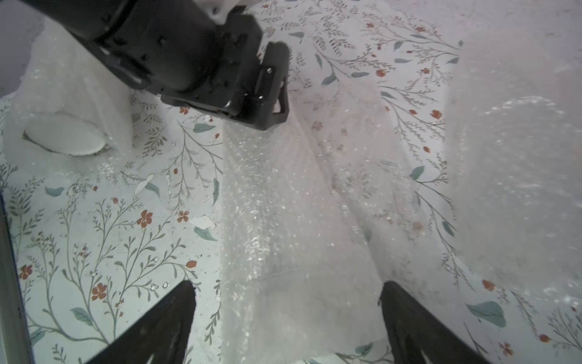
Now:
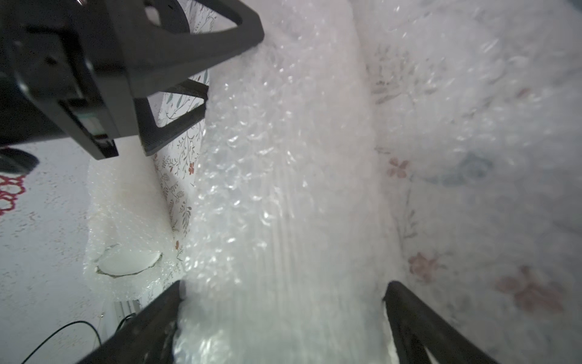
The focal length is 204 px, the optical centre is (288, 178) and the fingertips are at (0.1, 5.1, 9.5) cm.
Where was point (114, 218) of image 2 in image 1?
[90, 91]
